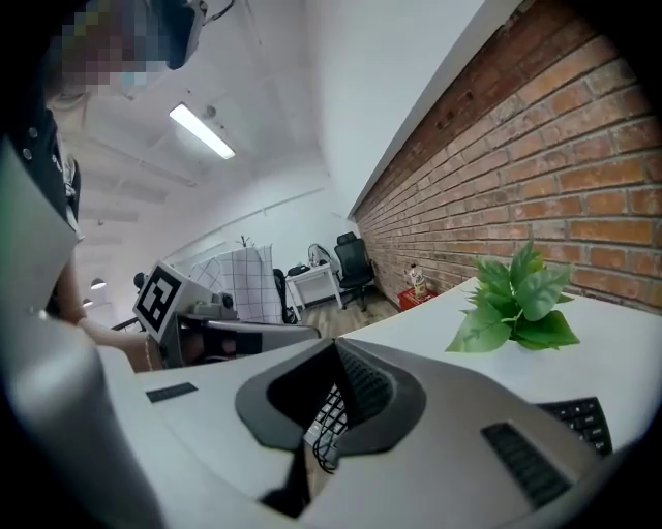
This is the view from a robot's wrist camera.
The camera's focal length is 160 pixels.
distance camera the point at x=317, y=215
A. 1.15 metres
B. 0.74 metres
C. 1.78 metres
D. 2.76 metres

D.

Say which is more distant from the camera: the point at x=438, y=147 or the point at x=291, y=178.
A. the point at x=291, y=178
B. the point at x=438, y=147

A.

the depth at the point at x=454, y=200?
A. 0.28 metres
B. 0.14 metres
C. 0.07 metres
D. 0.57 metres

D.

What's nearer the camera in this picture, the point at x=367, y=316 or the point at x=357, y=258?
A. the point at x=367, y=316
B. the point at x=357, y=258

A.

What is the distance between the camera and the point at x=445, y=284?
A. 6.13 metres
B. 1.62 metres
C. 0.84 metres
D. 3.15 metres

C.

